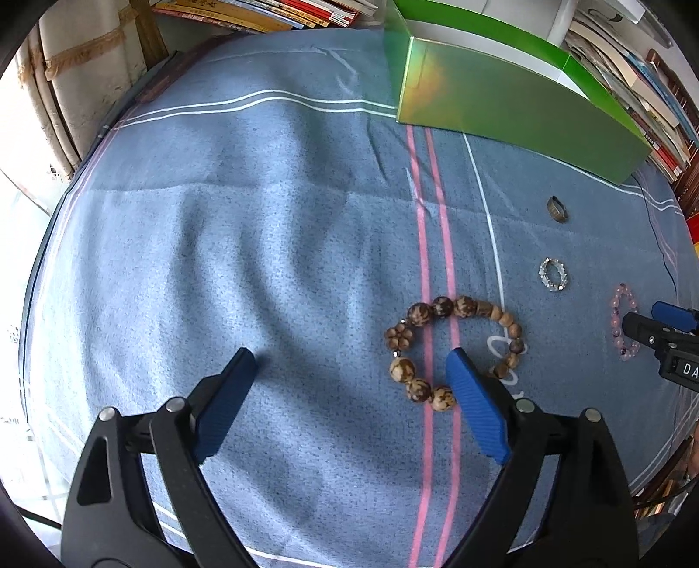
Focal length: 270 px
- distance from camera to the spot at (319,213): 144 millimeters
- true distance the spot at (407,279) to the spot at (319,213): 59 millimeters
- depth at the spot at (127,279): 129 millimeters
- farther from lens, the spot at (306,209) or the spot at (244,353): the spot at (306,209)
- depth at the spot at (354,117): 176 millimeters
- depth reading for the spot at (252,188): 151 millimeters
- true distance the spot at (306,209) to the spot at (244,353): 83 millimeters
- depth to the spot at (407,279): 132 millimeters
